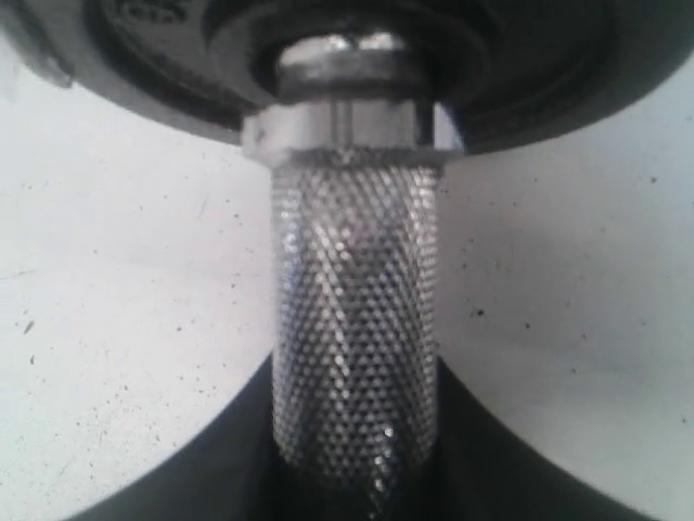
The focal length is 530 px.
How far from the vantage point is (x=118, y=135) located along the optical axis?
0.149m

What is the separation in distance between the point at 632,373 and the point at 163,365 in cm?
11.5

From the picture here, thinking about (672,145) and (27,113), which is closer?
(672,145)

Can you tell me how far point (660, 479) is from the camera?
0.378ft

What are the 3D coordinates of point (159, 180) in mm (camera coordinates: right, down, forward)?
(-50, -15, 146)

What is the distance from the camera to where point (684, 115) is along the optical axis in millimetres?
112

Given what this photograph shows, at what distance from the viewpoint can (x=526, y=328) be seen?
121mm

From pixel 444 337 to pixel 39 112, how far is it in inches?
5.14

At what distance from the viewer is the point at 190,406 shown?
5.68 inches

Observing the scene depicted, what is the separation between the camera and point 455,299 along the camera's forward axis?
0.409ft

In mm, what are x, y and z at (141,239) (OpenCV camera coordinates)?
(-56, 1, 148)

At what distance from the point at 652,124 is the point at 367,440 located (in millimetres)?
90

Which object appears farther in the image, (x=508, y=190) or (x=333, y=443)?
(x=508, y=190)

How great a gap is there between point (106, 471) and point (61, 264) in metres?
0.060

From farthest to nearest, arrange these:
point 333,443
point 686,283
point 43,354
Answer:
point 43,354 → point 686,283 → point 333,443

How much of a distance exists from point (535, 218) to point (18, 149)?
14.5cm

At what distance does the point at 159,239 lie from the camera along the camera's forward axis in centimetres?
14.6

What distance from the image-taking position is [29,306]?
0.159 meters

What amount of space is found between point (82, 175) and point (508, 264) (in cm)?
11.8

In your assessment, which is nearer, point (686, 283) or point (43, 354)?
point (686, 283)

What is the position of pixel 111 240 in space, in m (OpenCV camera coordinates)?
(-0.065, 0.001, 0.150)

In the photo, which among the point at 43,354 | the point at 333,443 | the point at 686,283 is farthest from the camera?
the point at 43,354

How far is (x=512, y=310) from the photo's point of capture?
121 millimetres
